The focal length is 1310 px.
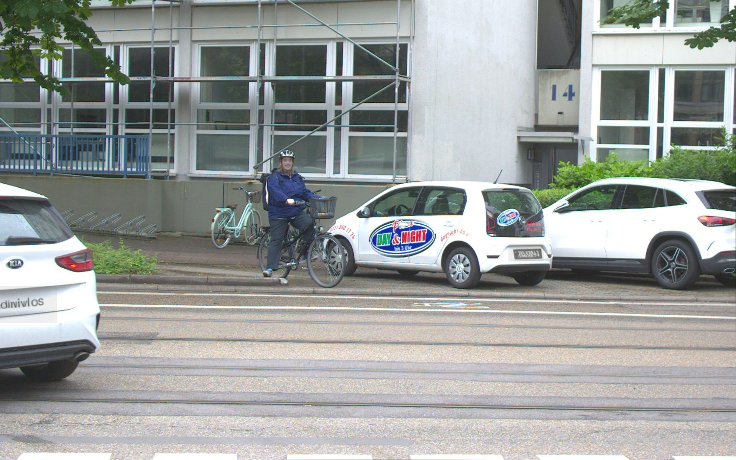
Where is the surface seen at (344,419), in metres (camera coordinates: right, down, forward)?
(-0.14, 1.22, 8.33)

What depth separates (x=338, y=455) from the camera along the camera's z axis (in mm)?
7357

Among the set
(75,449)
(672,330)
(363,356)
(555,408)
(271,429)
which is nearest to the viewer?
(75,449)

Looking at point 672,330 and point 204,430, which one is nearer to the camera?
point 204,430

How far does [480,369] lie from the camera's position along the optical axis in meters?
10.4

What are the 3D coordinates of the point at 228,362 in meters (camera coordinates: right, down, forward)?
(-1.08, 1.07, 10.38)

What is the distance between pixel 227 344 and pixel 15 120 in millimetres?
21371

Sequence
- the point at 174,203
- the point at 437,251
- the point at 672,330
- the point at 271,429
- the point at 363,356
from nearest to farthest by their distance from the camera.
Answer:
the point at 271,429 → the point at 363,356 → the point at 672,330 → the point at 437,251 → the point at 174,203

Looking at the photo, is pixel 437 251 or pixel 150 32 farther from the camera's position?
pixel 150 32

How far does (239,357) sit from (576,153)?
78.1 feet

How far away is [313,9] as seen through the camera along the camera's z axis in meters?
27.6

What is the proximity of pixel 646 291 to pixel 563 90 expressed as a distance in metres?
15.9

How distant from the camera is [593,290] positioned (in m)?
18.4

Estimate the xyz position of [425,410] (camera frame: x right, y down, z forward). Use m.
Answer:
(0.39, 1.21, 8.68)

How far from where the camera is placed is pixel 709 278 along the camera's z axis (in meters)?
18.3

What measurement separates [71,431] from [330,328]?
16.6 ft

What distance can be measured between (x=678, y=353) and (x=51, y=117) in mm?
23919

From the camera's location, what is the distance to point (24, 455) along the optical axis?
7.25m

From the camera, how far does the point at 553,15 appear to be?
1426 inches

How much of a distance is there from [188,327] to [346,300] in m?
3.70

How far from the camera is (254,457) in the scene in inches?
287

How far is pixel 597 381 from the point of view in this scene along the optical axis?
394 inches

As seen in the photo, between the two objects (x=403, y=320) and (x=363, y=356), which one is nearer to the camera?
(x=363, y=356)
